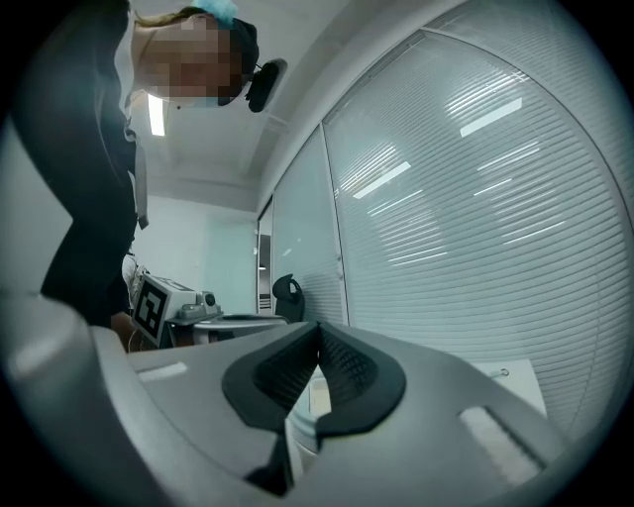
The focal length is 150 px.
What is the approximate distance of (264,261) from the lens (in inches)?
97.73

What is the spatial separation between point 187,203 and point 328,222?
2.631 metres

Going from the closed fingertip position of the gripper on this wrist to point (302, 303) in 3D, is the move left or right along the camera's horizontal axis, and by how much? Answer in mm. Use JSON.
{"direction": "left", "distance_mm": 74}

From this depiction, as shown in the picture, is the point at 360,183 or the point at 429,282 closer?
the point at 429,282

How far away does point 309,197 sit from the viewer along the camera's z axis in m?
1.093

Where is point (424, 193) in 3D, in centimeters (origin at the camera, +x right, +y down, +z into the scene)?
(38.4, -20.8, 45.2)

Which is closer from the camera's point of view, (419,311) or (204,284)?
(419,311)

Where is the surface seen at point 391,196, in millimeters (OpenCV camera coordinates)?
(307, -228, 564)

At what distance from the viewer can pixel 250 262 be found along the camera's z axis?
2.359m

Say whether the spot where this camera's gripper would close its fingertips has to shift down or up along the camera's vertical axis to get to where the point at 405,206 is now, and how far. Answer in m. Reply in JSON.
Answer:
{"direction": "up", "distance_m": 0.225}

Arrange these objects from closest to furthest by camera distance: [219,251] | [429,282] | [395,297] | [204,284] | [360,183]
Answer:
1. [429,282]
2. [395,297]
3. [360,183]
4. [204,284]
5. [219,251]

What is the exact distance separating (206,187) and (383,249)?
307.4 centimetres

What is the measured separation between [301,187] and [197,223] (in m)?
2.015

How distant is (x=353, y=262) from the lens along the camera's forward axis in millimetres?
706

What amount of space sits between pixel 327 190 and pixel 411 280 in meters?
0.713

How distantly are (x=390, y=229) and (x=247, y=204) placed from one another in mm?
2712

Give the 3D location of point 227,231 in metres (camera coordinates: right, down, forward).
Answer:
(-1.527, -0.338, 2.280)

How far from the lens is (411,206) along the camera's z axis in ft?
1.621

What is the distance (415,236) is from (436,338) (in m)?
0.358

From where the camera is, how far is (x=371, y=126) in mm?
651

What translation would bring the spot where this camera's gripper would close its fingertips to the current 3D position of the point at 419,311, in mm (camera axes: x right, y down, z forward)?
(358, 155, 331)

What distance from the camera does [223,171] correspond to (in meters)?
2.474

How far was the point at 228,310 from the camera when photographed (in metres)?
1.998

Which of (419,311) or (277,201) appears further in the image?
(277,201)

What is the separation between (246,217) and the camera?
8.251 feet

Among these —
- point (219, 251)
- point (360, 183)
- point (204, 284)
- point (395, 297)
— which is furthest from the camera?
point (219, 251)

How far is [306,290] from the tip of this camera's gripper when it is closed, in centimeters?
94.3
